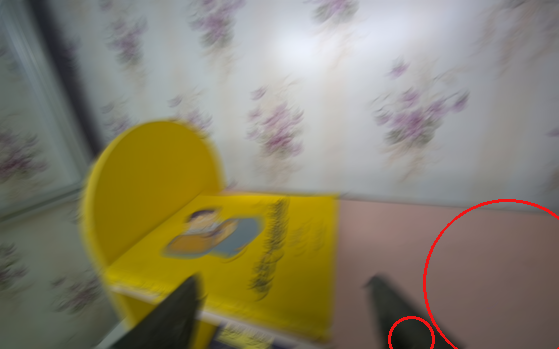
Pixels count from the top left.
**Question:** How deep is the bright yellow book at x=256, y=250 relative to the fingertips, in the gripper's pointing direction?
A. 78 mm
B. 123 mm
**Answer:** A

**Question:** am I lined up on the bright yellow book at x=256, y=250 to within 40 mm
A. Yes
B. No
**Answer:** B

